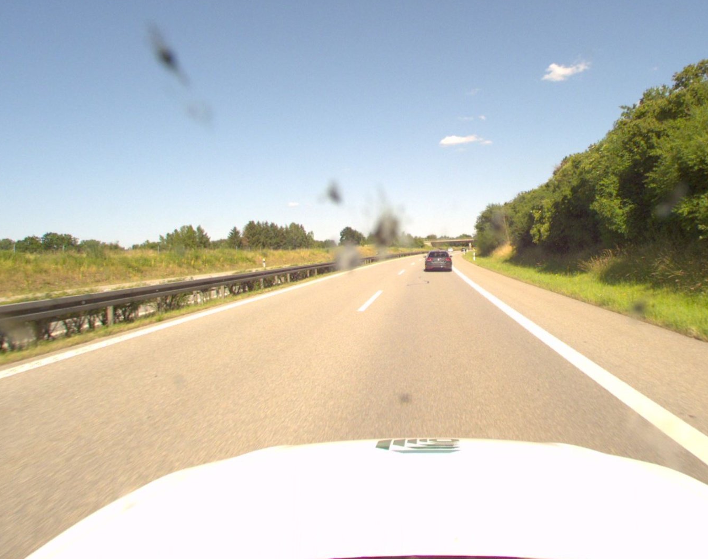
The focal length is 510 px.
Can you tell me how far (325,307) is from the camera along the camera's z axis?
13435 millimetres

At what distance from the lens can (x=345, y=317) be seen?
1143 cm

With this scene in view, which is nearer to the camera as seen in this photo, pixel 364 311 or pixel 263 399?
pixel 263 399

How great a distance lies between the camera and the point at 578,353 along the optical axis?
7.26 meters

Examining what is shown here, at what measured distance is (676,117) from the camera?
19896 mm

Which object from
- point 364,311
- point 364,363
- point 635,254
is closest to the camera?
point 364,363

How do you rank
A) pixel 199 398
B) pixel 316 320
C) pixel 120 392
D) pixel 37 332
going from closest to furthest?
pixel 199 398 → pixel 120 392 → pixel 37 332 → pixel 316 320

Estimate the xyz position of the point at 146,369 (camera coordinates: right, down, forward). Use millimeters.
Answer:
(-2568, 1101, 6896)

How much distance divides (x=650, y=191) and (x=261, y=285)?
54.2ft

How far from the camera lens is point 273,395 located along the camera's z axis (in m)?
5.54

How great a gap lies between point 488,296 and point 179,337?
31.2 ft

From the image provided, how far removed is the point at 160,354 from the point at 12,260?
106 ft

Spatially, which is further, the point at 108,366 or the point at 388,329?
the point at 388,329

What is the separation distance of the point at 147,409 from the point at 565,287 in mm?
14634

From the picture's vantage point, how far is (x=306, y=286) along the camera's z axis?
21421 mm

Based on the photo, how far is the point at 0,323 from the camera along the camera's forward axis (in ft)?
26.7

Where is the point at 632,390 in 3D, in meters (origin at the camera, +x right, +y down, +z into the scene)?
(2.91, 1.14, 5.09)

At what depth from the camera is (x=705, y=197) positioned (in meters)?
14.4

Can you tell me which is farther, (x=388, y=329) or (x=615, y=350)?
(x=388, y=329)

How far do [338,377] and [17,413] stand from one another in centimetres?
306

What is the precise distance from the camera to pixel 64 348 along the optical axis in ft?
28.1

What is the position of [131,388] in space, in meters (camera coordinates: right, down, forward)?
(-2.42, 1.17, 6.09)

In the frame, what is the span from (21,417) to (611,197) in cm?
2295
